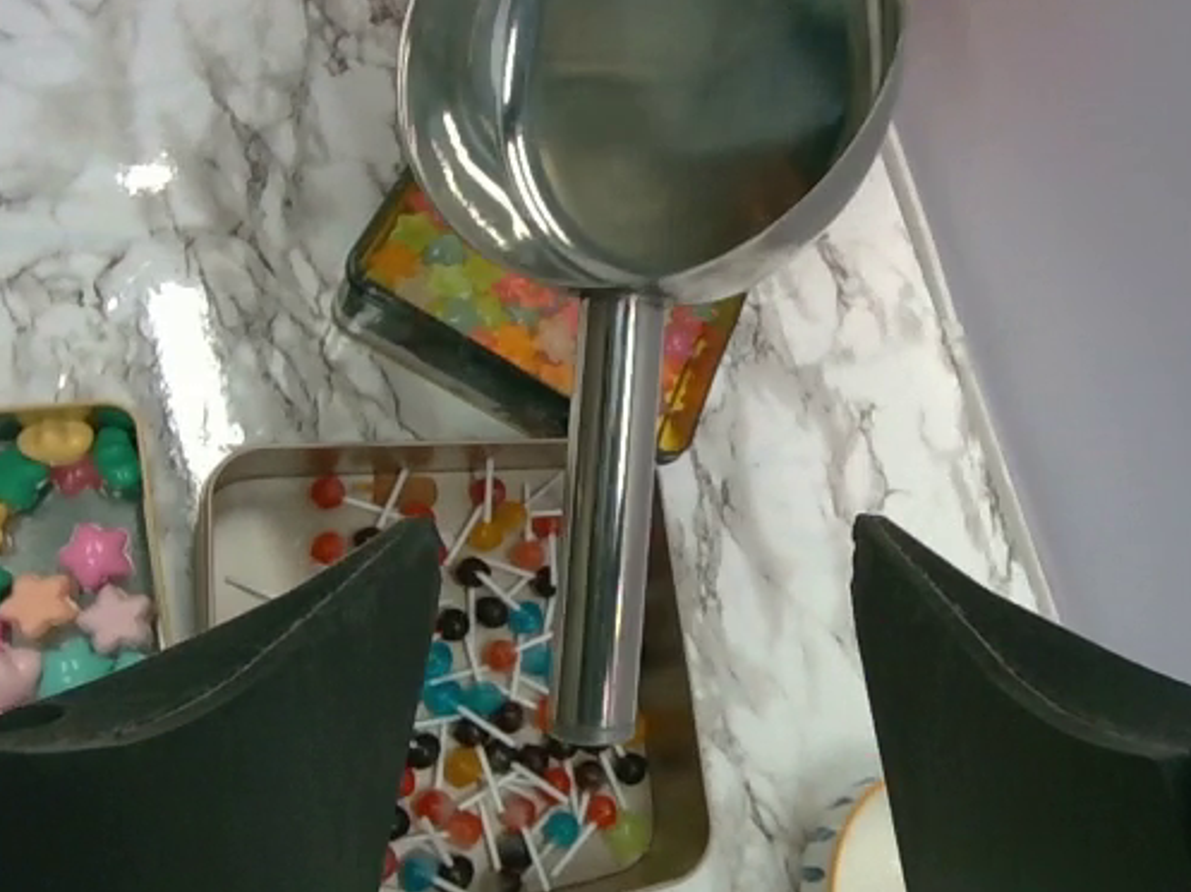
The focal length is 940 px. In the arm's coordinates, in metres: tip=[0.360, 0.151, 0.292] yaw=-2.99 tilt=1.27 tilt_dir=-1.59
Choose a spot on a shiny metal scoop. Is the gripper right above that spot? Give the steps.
Shiny metal scoop: at (655, 29)
Where the gripper would land: (327, 683)
Offset right in the image ≈ 0.019 m
Offset up in the image ≈ 0.138 m
Image right, in the arm's axes = (cos(yaw), sin(yaw)) = (cos(-2.99), sin(-2.99)) = (-0.989, -0.151)
Image up, in the arm's axes = (-sin(yaw), cos(yaw)) = (0.151, -0.989)
Move = offset right × image right + offset up × image up = 0.019 × (-0.989, -0.151) + 0.138 × (0.151, -0.989) = (0.002, -0.139) m
New position = tip + move = (0.360, 0.151) + (0.002, -0.139) = (0.362, 0.012) m
Length of the move = √(0.002² + (-0.139)²) = 0.139 m
Lined up (within 0.02 m)? 0.139 ≥ 0.02, so no
